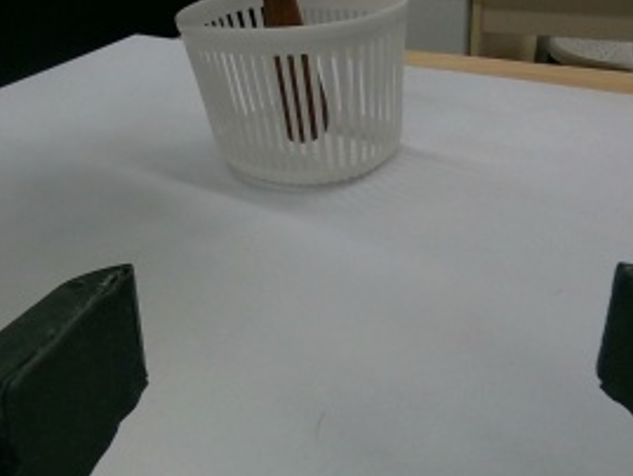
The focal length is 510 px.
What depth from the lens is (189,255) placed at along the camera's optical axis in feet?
0.900

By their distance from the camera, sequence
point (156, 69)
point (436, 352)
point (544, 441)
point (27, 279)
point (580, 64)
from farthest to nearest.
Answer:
point (580, 64) > point (156, 69) > point (27, 279) > point (436, 352) > point (544, 441)

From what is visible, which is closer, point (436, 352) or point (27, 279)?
point (436, 352)

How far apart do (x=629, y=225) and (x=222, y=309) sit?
20.2 cm

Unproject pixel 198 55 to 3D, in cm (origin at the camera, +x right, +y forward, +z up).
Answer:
(-6.6, 29.1, 10.2)

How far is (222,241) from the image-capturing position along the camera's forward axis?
281mm

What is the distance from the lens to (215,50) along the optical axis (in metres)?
0.276

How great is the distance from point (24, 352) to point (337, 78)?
0.780 ft

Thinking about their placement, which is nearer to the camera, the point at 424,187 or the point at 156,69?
the point at 424,187

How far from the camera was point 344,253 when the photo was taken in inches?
10.20

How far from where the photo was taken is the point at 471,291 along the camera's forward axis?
22.6 cm

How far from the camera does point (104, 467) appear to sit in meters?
0.179

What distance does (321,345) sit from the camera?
0.212 meters

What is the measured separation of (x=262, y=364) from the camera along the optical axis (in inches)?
8.21

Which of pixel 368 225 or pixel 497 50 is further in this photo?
pixel 497 50

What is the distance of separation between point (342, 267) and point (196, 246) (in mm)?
84

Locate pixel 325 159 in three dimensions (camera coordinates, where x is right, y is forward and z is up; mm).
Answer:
(6, 301, 46)

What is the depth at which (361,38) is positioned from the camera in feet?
0.851

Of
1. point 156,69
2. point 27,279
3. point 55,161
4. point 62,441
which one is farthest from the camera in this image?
point 156,69

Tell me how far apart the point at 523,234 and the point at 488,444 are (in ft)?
0.394

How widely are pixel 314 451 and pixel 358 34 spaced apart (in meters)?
0.195

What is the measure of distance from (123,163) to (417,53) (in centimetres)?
32.1

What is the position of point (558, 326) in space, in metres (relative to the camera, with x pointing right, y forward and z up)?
(0.099, 0.205, -0.036)
